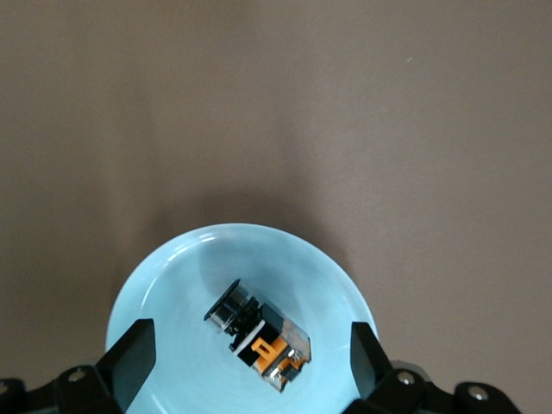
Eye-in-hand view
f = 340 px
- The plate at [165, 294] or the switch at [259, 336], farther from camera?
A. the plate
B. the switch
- A.
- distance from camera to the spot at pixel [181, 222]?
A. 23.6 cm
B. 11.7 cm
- A.
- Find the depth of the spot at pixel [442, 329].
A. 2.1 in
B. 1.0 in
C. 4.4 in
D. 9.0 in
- D.
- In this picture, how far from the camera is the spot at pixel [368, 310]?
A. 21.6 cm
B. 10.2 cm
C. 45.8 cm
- A.
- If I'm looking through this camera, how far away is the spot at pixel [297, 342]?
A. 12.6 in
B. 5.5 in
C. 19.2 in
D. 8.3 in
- D.
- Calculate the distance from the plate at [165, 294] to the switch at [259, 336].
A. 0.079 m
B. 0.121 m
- A.
